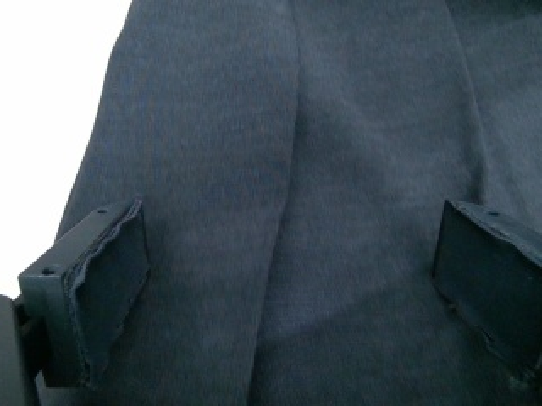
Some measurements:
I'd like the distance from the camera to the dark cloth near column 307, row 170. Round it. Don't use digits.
Twelve centimetres
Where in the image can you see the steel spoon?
Steel spoon not visible
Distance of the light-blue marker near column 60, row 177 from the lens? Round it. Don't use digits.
No light-blue marker visible
